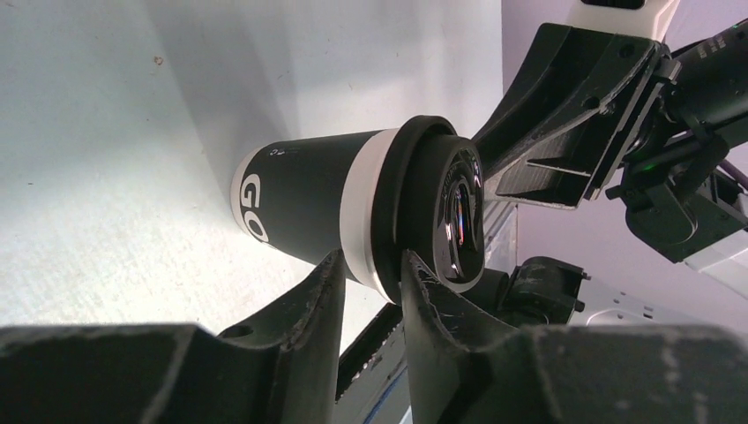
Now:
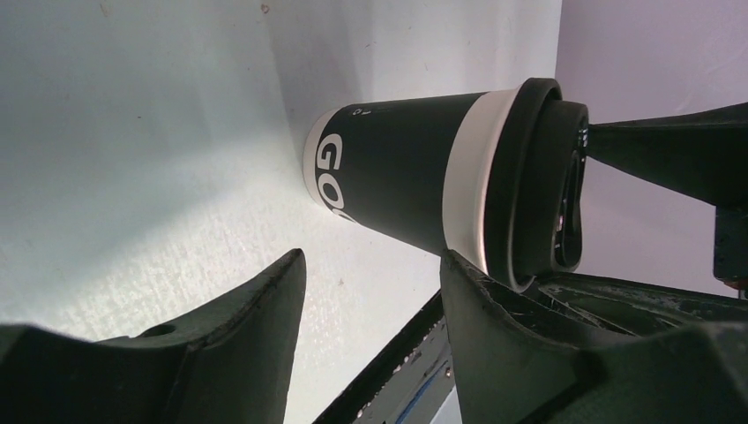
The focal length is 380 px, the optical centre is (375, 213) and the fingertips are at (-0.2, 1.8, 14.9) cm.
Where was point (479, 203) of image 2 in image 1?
[367, 234]
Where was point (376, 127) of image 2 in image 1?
[286, 167]
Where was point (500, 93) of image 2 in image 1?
[388, 132]
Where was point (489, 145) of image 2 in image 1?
[371, 182]
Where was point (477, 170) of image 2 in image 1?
[364, 205]
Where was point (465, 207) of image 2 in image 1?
[357, 239]
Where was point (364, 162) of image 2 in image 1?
[279, 200]
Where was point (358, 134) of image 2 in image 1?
[272, 174]
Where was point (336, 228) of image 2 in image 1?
[267, 254]
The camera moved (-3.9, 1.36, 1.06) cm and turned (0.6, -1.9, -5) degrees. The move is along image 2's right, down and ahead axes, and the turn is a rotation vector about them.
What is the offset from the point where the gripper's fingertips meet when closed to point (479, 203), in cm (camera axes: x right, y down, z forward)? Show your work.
In image 1: (367, 234)
Lens distortion: small
Without the rotation = (367, 234) rotated by (-0.6, 1.9, 5) degrees = (378, 238)
Shift in x = 378 - 479 = -101 px
Pixels from centre = 378 - 375 = 3 px
Depth = (focal length * move right - pixels from centre * move ahead) / shift = (380 * (-3.9) - 3 * 1.06) / (-101) = (-1482 - 3.18) / (-101) = -1485.18 / (-101) = 14.7 cm
Right of the camera = (x - centre x) * depth / focal length = (479 - 375) * 14.7 / 380 = 4.0 cm
Down from the camera = (y - centre y) * depth / focal length = (203 - 213) * 14.7 / 380 = -0.4 cm
From the fingertips = (right, down, depth) - fingertips = (4.0, -0.4, 14.7) - (-0.2, 1.8, 14.9) = (4.2, -2.2, -0.2) cm
Between the fingers? maybe
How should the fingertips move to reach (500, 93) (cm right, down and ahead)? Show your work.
In image 1: (388, 132)
Lens distortion: small
Without the rotation = (388, 132) rotated by (-0.6, 1.9, 5) degrees = (407, 138)
Shift in x = 407 - 500 = -93 px
Pixels from centre = 407 - 375 = 32 px
Depth = (focal length * move right - pixels from centre * move ahead) / shift = (380 * (-3.9) - 32 * 1.06) / (-93) = (-1482 - 33.92) / (-93) = -1515.92 / (-93) = 16.3 cm
Right of the camera = (x - centre x) * depth / focal length = (500 - 375) * 16.3 / 380 = 5.4 cm
Down from the camera = (y - centre y) * depth / focal length = (93 - 213) * 16.3 / 380 = -5.1 cm
From the fingertips = (right, down, depth) - fingertips = (5.4, -5.1, 16.3) - (-0.2, 1.8, 14.9) = (5.6, -6.9, 1.4) cm
Between the fingers? no
